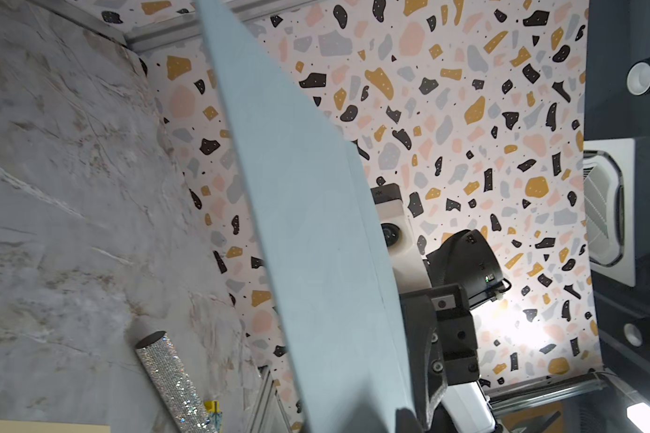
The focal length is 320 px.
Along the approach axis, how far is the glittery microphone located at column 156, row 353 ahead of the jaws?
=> 24.5 centimetres.
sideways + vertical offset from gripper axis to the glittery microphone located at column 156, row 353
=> Left: 26.7 centimetres, then down: 21.2 centimetres.
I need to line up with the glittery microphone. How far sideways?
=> Left: 26.7 centimetres.
